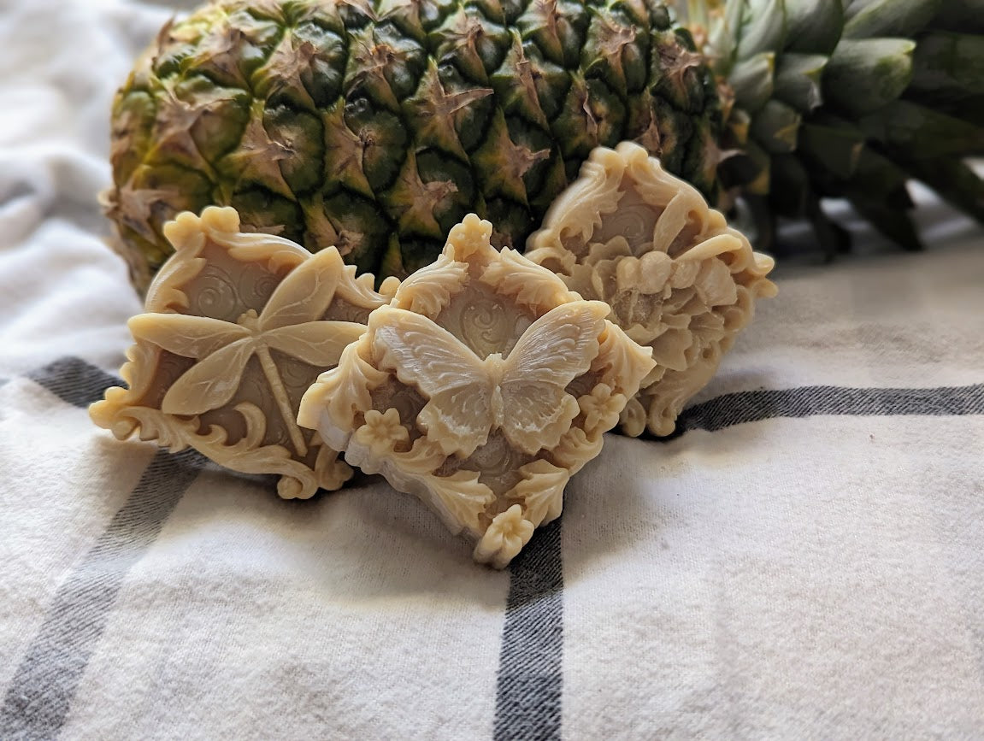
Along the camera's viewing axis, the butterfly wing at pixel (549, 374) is 11.5 inches out.
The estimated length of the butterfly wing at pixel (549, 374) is 1.4 inches.
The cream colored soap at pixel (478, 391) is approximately 2.6 inches in width.
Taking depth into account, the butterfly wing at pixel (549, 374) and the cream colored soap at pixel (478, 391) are 0.6 inches apart.
